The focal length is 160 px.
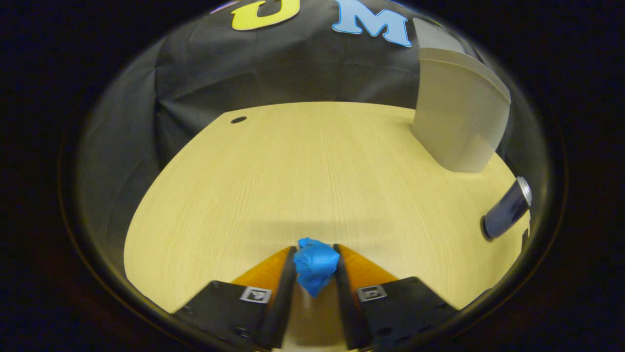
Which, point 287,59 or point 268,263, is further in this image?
point 287,59

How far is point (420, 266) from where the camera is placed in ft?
0.385

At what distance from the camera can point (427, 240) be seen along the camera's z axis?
0.140 meters

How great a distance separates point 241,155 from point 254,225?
179mm

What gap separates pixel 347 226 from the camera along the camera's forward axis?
0.558ft

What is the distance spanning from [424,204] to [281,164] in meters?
0.237

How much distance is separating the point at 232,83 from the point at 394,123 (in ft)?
1.891

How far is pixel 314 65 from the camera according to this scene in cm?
38.7

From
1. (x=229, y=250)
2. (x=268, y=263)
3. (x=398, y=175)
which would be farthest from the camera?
(x=398, y=175)

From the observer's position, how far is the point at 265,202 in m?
0.202

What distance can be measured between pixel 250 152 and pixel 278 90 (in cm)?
33.7

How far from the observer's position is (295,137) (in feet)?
1.067

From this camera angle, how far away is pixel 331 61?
368 millimetres

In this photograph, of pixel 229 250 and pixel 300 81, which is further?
pixel 300 81

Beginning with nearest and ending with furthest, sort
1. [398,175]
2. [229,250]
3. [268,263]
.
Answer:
[268,263]
[229,250]
[398,175]

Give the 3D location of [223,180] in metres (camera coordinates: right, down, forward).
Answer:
(-0.152, 0.006, 0.238)

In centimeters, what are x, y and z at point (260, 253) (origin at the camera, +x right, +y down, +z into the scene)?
(-5.7, 9.5, 14.7)

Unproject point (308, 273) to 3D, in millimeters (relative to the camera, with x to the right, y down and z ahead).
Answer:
(-3, 76, 91)

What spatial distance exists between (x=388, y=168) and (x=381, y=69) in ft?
1.349

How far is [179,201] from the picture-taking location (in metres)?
0.204

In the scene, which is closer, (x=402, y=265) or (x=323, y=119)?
(x=402, y=265)

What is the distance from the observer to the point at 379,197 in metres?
0.198

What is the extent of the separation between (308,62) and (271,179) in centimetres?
44.9
